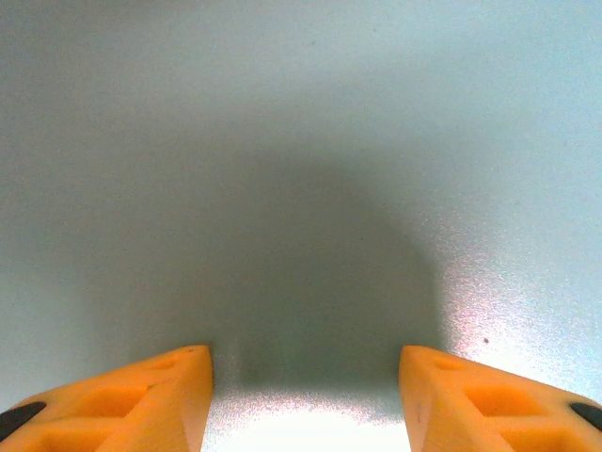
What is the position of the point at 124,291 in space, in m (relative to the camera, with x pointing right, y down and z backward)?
(-0.043, 0.015, -0.091)

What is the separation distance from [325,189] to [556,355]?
0.07m

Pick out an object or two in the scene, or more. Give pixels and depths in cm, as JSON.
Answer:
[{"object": "plain green cover", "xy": [301, 169], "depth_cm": 8.7}]

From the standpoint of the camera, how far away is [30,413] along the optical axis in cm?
6.1

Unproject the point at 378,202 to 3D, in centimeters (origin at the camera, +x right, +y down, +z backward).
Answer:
(1.9, -0.6, -8.7)

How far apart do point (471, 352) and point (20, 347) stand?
11.3 centimetres

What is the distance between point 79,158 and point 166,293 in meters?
0.04

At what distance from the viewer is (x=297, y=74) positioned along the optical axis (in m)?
0.08

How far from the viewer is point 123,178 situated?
8.7 centimetres

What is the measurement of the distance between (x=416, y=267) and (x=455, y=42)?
5.2cm

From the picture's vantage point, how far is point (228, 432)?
3.78 inches

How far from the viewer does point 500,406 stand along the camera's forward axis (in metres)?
0.07

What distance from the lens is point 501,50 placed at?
8.3 cm

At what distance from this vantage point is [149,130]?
8.6 centimetres

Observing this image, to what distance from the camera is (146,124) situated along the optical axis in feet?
0.28
